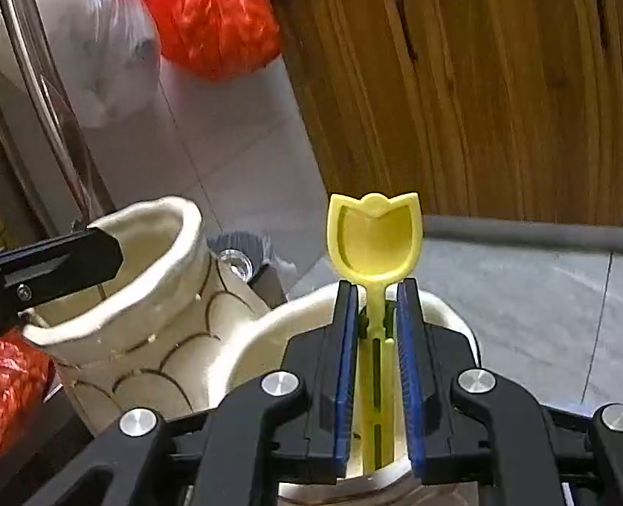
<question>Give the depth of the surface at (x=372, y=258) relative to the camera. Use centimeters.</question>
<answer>13.9cm</answer>
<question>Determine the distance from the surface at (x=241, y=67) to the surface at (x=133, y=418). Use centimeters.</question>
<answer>88.7cm</answer>
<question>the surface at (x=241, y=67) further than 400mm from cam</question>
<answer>Yep</answer>
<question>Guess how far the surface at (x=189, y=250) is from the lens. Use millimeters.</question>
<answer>143mm</answer>
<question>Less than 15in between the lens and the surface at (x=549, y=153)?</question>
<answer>Nope</answer>
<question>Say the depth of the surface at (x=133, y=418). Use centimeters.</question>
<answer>7.4cm</answer>
